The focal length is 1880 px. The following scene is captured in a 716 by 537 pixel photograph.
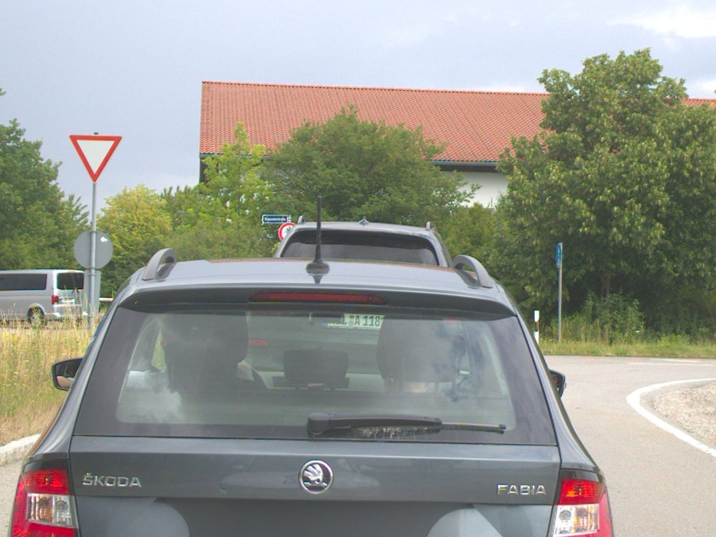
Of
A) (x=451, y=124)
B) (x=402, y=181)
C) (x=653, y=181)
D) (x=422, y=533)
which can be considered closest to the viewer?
(x=422, y=533)

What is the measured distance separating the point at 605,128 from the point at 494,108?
25.5 metres

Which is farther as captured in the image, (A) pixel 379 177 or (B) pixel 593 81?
(A) pixel 379 177

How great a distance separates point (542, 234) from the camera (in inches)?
2013

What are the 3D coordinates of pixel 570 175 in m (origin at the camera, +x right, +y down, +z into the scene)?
(5.72, -2.48, 50.64)

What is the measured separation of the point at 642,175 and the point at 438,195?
926cm

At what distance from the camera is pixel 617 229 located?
50596 mm

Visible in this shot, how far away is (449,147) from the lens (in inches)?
2352

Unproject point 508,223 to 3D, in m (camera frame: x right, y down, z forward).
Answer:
(4.69, -1.41, 58.73)

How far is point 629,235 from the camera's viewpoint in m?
50.2

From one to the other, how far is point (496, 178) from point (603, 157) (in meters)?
15.3

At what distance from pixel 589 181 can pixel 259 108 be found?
2619cm

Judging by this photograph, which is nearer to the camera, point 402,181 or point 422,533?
point 422,533

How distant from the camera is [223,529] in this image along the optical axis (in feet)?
14.4

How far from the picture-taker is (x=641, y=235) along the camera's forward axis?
50.3m

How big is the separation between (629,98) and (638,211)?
11.7ft

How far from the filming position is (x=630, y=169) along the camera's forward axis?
50.4 meters

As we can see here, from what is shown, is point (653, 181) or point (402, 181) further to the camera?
point (402, 181)

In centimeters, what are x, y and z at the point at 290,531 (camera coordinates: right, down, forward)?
(-16, 63, 452)

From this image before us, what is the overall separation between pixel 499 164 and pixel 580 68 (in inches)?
624

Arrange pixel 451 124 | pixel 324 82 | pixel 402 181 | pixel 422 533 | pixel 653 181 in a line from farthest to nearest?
pixel 324 82 > pixel 451 124 > pixel 402 181 > pixel 653 181 > pixel 422 533

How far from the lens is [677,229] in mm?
49955

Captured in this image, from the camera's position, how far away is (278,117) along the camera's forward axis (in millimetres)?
73462
